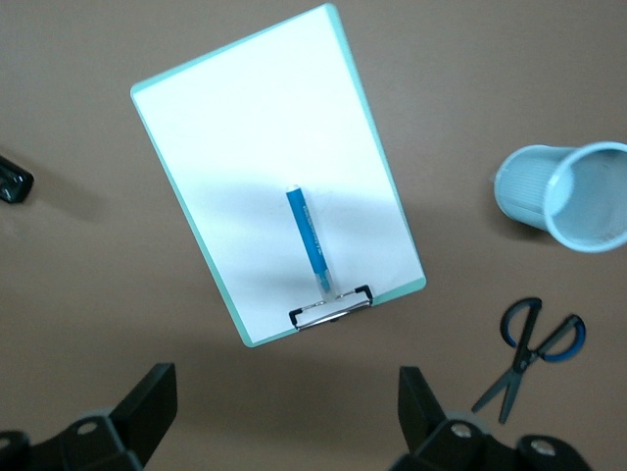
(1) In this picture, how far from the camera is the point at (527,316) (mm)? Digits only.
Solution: 430
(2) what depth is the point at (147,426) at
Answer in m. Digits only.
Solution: 0.12
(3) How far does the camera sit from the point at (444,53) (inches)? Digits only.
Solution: 15
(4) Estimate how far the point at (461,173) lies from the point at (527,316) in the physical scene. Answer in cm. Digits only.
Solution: 18
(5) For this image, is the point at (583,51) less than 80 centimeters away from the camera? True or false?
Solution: true
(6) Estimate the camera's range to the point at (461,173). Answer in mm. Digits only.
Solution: 398
